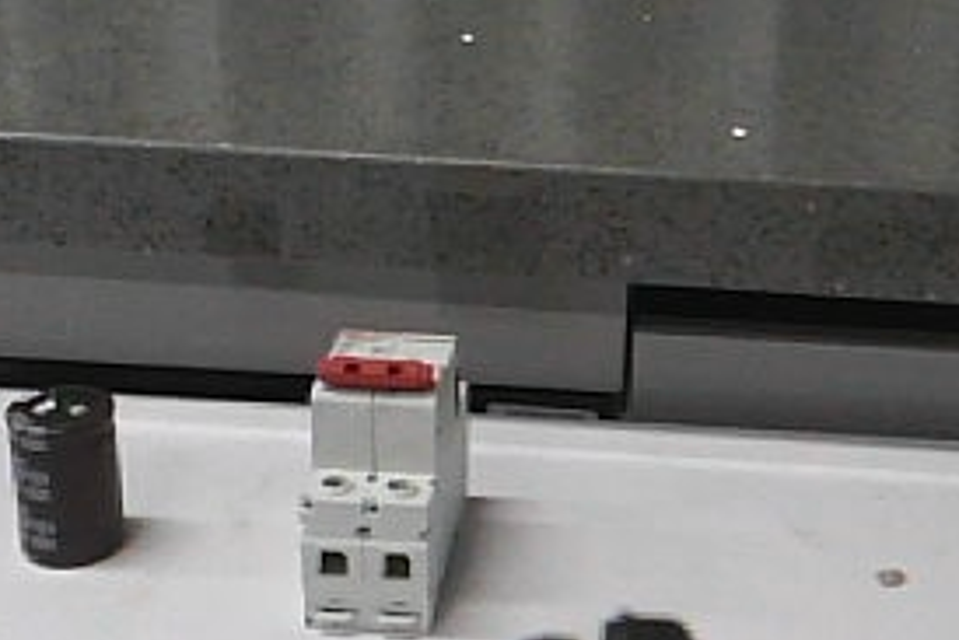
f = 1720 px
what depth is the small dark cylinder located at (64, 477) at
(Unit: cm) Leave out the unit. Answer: 49.2
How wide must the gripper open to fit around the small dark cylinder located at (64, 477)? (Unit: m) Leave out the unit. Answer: 0.030
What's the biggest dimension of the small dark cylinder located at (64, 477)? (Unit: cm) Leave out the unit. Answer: 5.3
